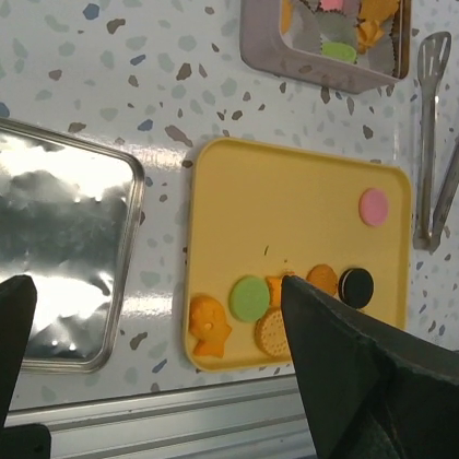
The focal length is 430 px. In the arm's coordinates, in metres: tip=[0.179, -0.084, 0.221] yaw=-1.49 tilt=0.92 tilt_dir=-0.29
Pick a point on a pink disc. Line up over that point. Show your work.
Pink disc: pixel (373, 201)
Where the gripper would land: (51, 243)
Offset right in the picture ≈ 0.365 m
Offset up in the picture ≈ 0.038 m
Picture right, in the arm's axes = (cos(yaw), sin(yaw)) = (cos(-1.49), sin(-1.49)) = (0.081, -0.997)
Picture up, in the arm's axes = (-sin(yaw), cos(yaw)) = (0.997, 0.081)
Move = offset right × picture right + offset up × picture up = 0.365 × (0.081, -0.997) + 0.038 × (0.997, 0.081) = (0.067, -0.361) m
New position = tip + move = (0.179, -0.084) + (0.067, -0.361) = (0.246, -0.445) m
Length of the move = √(0.067² + (-0.361)²) = 0.367 m
Lined up before the move (within 0.02 m)? 0.367 ≥ 0.02, so no
